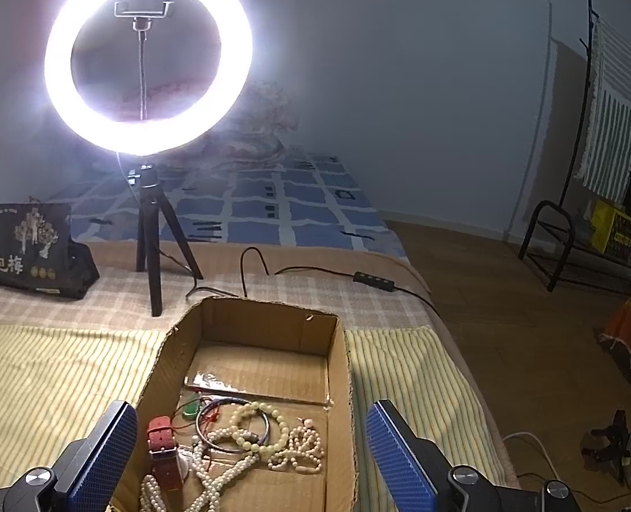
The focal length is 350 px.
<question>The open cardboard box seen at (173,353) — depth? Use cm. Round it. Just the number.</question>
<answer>32</answer>
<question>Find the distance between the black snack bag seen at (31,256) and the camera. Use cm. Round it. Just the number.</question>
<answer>41</answer>
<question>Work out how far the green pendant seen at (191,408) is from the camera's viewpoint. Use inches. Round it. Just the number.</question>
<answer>12</answer>
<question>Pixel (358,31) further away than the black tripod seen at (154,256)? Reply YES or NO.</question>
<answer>YES</answer>
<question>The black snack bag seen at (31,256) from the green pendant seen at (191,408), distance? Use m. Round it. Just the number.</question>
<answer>0.36</answer>
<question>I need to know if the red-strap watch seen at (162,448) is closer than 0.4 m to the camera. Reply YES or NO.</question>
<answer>YES</answer>
